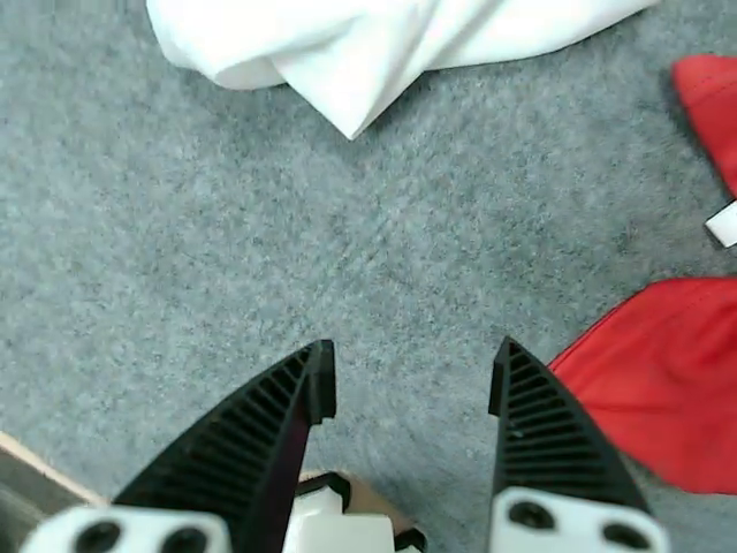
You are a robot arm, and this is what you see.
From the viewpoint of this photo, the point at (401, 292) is 23.4 cm away.
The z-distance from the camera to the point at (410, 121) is 21.5 cm.
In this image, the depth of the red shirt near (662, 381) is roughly 23.7 cm.
